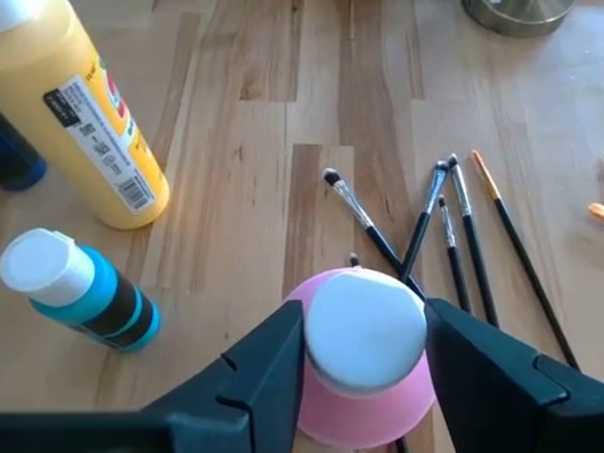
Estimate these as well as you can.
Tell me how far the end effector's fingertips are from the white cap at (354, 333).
1.7 cm
